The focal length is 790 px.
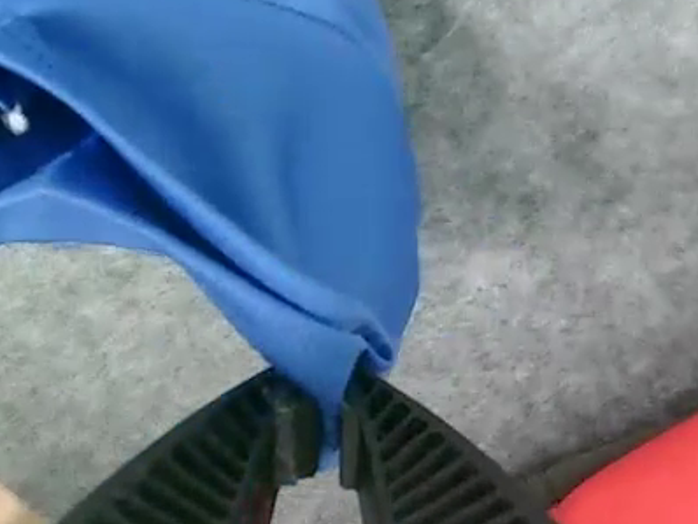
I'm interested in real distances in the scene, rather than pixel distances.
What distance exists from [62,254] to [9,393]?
0.050 metres

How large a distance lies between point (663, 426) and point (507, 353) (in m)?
0.060

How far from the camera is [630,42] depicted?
21.1 cm

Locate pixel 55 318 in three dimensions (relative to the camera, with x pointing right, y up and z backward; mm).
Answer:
(-87, -17, -239)

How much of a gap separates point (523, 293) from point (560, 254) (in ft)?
0.053

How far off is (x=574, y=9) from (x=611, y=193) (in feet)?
0.175

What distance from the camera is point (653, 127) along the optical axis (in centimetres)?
22.0

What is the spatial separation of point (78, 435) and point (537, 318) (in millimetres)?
148

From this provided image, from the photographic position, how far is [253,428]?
117mm

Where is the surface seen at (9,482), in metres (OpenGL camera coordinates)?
(-0.107, -0.070, -0.257)

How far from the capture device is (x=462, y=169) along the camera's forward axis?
22.4 cm

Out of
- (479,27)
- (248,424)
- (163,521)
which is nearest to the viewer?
(163,521)

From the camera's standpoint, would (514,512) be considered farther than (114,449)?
No

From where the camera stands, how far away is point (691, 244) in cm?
23.3

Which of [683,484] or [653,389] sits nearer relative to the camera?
[683,484]

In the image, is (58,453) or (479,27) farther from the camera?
(58,453)

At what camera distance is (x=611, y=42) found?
21.1 centimetres

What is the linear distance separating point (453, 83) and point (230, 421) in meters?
0.130

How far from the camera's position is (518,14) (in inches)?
8.20

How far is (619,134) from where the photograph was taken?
0.220 meters

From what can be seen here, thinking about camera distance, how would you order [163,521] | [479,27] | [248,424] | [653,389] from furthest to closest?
1. [653,389]
2. [479,27]
3. [248,424]
4. [163,521]

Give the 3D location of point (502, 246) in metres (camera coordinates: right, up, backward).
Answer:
(0.046, 0.005, -0.233)

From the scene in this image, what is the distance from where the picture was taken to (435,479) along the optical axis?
10.3cm
